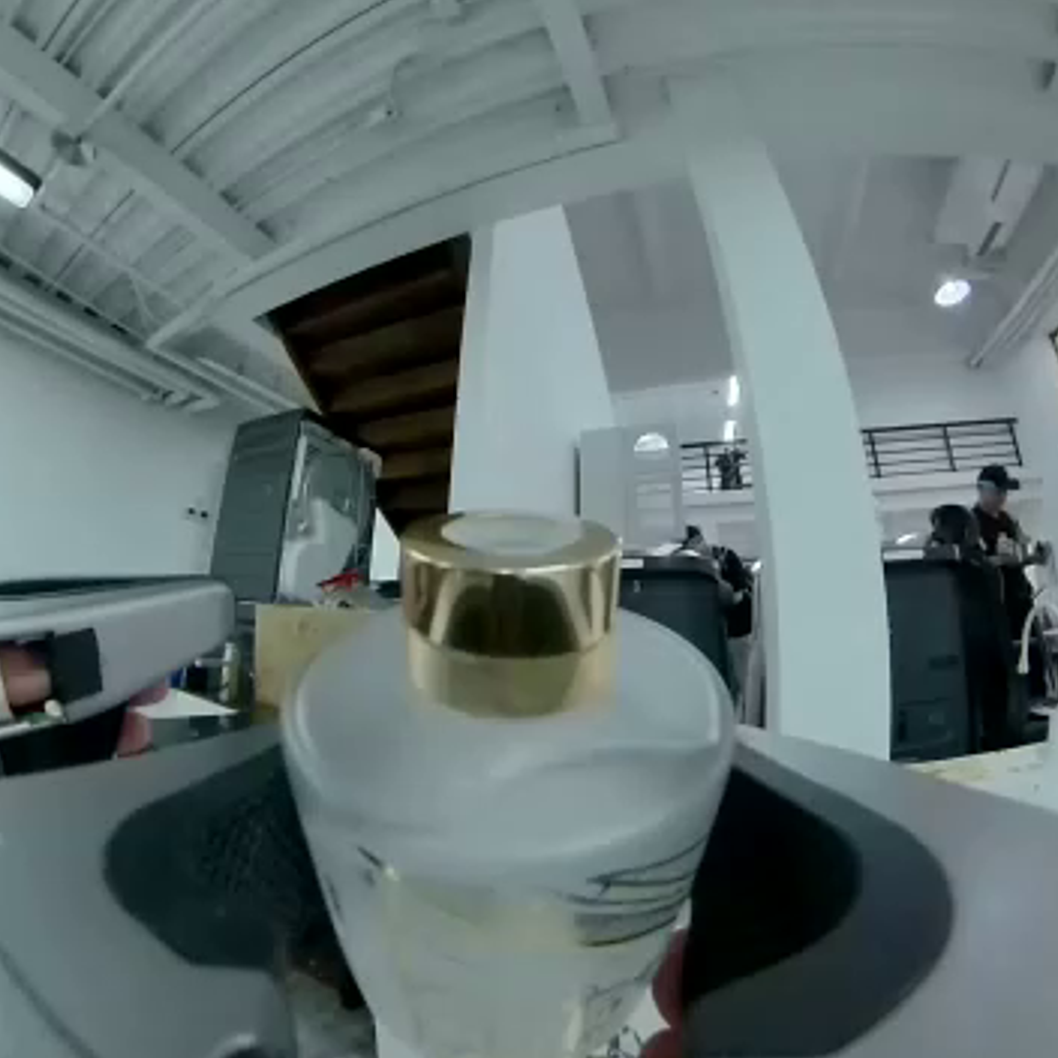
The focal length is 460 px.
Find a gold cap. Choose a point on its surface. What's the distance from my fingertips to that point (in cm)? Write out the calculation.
Where the fingertips would meet: pixel (485, 722), depth ≈ 10.7 cm
Gold cap: pixel (503, 596), depth ≈ 5.5 cm
Ahead = object depth - fingertip depth = 5.5 - 10.7 = -5.2 cm
Right of the fingertips ≈ 0.6 cm
Down from the fingertips ≈ -4.2 cm
Total distance = √(ahead² + right² + down²) = √((-5.2)² + 0.6² + (-4.2)²) = 6.7 cm
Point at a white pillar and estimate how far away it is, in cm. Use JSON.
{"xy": [825, 596], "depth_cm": 75.4}
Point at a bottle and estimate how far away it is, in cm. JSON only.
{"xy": [509, 758], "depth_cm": 5.4}
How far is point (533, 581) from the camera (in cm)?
5.5
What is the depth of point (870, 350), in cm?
510.9
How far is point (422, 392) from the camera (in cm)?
247.0
